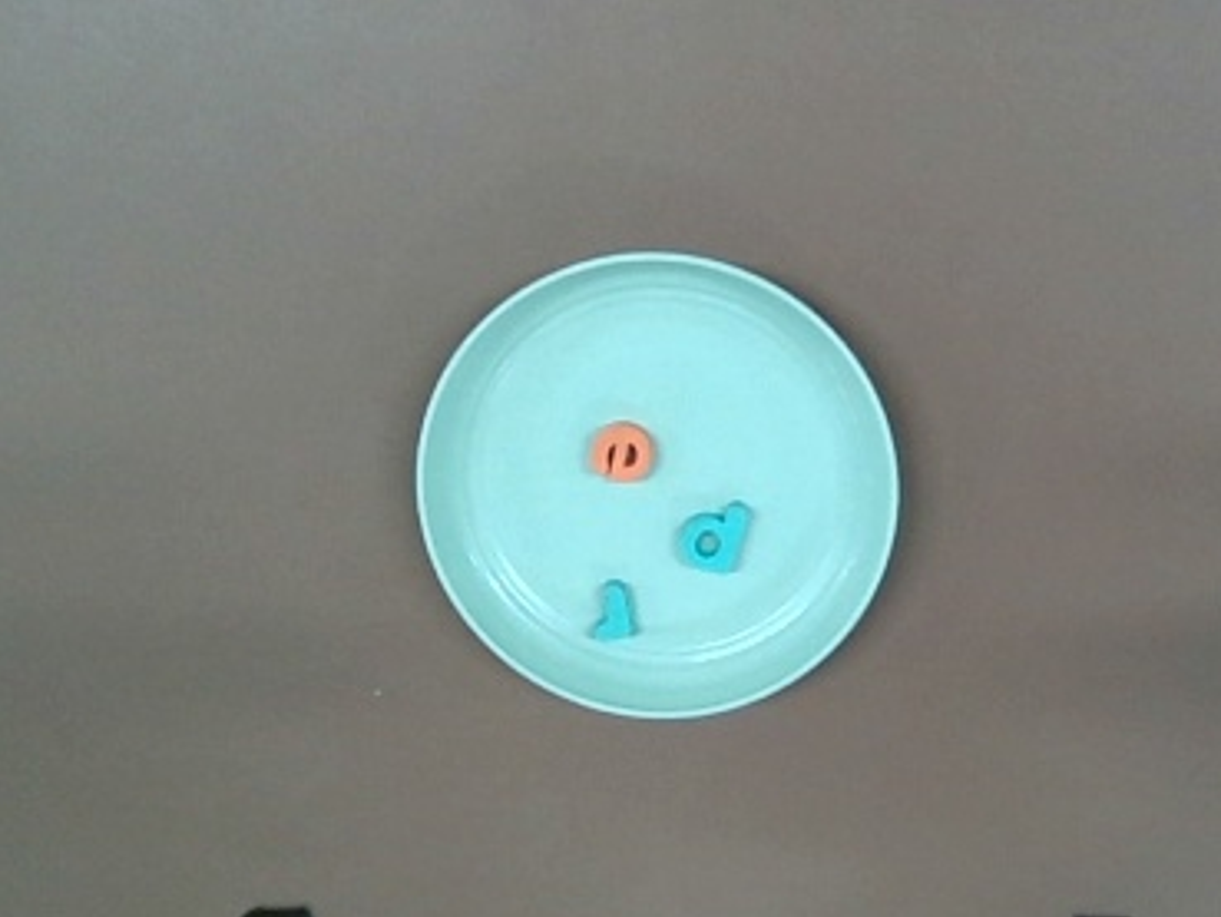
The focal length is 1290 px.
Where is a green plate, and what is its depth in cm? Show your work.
Position in the image: (756, 405)
Opposite edges: (418, 486), (898, 486)
Size in the image = 898 - 418 = 480 px
True size: about 19.9 cm
Depth = focal length * true size / size in the image = 1290 * 19.9 / 480 = 53.5 cm
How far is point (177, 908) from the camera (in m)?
0.615
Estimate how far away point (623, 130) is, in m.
0.518
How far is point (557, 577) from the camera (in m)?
0.559
